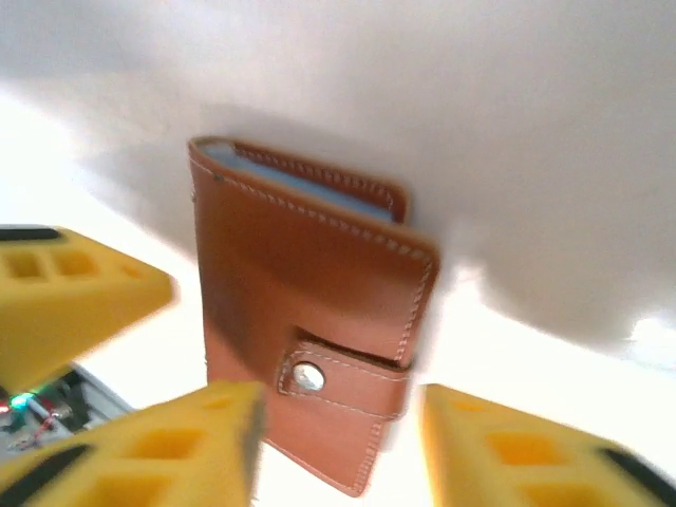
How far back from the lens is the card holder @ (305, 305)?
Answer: 11.4cm
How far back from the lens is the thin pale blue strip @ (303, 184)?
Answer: 11.4cm
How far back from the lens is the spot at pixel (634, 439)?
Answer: 10.3cm
